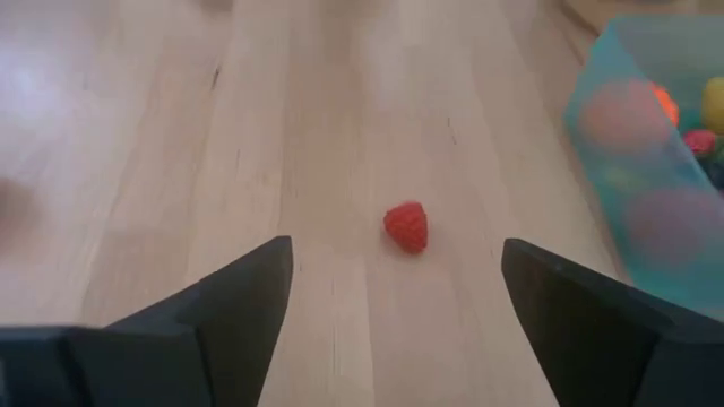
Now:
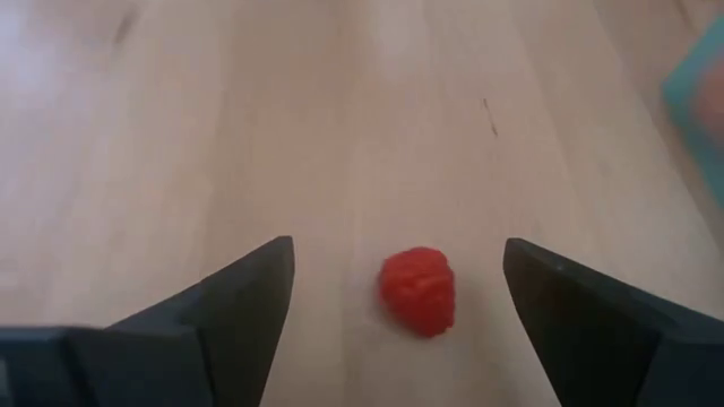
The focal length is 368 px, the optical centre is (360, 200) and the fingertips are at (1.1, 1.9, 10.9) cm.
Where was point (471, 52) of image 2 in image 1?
[440, 88]
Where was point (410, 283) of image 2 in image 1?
[402, 218]
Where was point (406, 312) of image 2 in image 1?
[401, 236]
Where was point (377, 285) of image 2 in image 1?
[383, 224]
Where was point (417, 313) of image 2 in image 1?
[407, 235]
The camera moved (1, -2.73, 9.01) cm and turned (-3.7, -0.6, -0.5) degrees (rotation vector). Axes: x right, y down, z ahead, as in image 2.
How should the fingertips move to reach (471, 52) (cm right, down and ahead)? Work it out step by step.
Same point in image 1: (440, 88)
Lens distortion: small
Corrected for the turn = (440, 88) rotated by (3.7, 0.6, 0.5) degrees = (447, 62)
Parallax in x = 447 - 471 = -24 px
Pixels from centre = 447 - 360 = 87 px
Depth = (focal length · move right - pixels from centre · move ahead) / parallax = (368 · 1 - 87 · 9.01) / (-24) = (368 - 783.87) / (-24) = -415.87 / (-24) = 17.3 cm
Right of the camera = (x - centre x) · depth / focal length = (471 - 360) · 17.3 / 368 = 5.2 cm
Down from the camera = (y - centre y) · depth / focal length = (52 - 200) · 17.3 / 368 = -7.0 cm
Offset = (right, down, depth) - fingertips = (5.2, -7.0, 17.3) - (1.1, 1.9, 10.9) = (4.1, -8.9, 6.4) cm
Is that point where the fingertips would close? no
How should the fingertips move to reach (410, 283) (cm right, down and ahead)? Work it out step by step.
Same point in image 1: (402, 218)
Lens distortion: small
Corrected for the turn = (402, 218) rotated by (3.7, 0.6, 0.5) degrees = (406, 195)
Parallax in y = 195 - 283 = -88 px
Pixels from centre = 195 - 200 = -5 px
Depth = (focal length · move down - pixels from centre · move ahead) / parallax = (368 · (-2.73) - (-5) · 9.01) / (-88) = (-1004.64 - (-45.05)) / (-88) = -959.59 / (-88) = 10.9 cm
Right of the camera = (x - centre x) · depth / focal length = (410 - 360) · 10.9 / 368 = 1.5 cm
Down from the camera = (y - centre y) · depth / focal length = (283 - 200) · 10.9 / 368 = 2.5 cm
Offset = (right, down, depth) - fingertips = (1.5, 2.5, 10.9) - (1.1, 1.9, 10.9) = (0.4, 0.6, 0.0) cm
Is that point where the fingertips would close? yes
